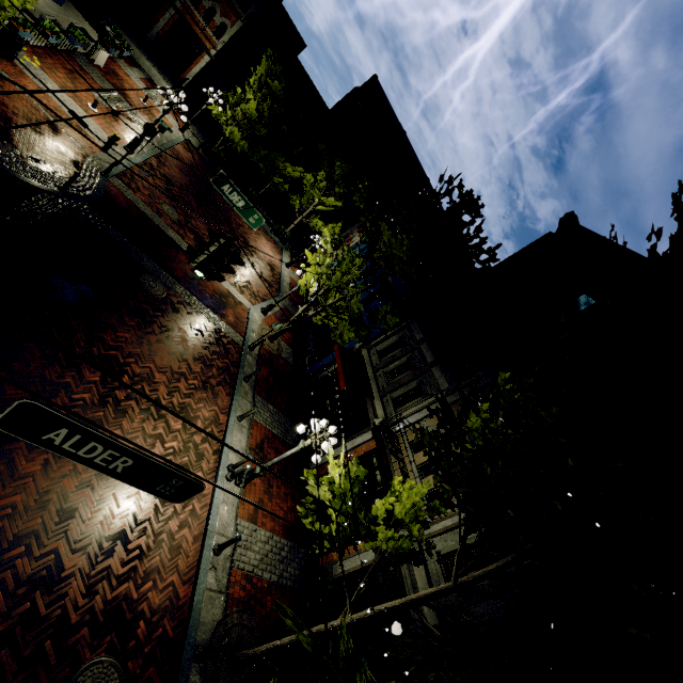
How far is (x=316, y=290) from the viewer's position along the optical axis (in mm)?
16344

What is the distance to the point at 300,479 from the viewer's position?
521 inches

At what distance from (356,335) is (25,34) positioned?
16.5 meters

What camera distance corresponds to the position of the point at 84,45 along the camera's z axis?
1562 centimetres

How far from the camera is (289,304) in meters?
22.4

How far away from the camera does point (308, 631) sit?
5.59 meters

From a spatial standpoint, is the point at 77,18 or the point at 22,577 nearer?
the point at 22,577

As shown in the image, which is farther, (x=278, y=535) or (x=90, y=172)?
(x=90, y=172)

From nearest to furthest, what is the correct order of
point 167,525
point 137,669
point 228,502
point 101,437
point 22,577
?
point 101,437
point 22,577
point 137,669
point 167,525
point 228,502

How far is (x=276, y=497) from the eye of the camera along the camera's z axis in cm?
1159

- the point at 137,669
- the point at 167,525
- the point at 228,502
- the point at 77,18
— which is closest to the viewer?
the point at 137,669

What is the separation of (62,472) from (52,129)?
12.2 meters

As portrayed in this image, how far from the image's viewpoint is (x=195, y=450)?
392 inches

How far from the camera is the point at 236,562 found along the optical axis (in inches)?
352

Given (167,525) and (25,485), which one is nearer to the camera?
(25,485)

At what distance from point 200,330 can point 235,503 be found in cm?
651

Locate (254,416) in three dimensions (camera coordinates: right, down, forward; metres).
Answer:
(-3.29, 2.84, 12.90)

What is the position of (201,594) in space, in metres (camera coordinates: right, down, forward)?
(-3.18, 5.75, 7.75)

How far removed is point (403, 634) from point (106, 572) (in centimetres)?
573

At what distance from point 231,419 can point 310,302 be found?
6.67 metres

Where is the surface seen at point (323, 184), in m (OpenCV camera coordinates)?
(-1.30, -11.58, 25.12)

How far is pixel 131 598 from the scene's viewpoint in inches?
266

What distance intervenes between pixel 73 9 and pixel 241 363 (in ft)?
73.3
